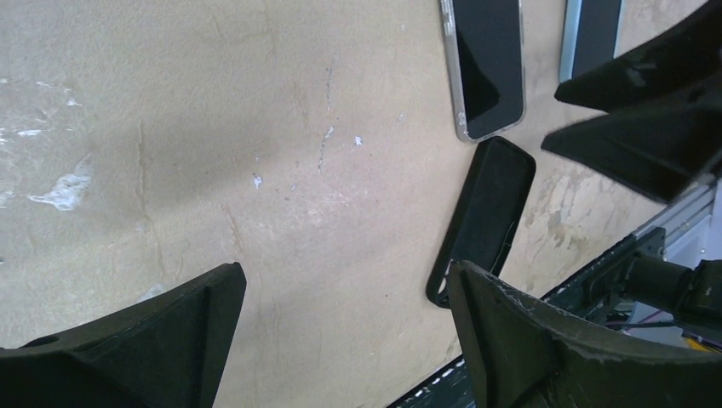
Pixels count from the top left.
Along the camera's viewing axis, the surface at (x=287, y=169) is 221 millimeters out.
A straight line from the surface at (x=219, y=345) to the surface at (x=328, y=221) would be 130 millimeters long.
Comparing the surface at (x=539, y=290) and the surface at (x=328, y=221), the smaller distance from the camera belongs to the surface at (x=328, y=221).
